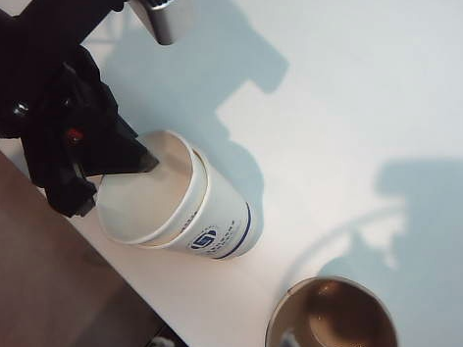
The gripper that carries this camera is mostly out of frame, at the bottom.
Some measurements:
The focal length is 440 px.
Relative to the end effector, the brown cup falls on the right.
Relative to the end effector, the white cups falls on the left.
The approach depth from the fingertips to the brown cup is about 15.4 cm.
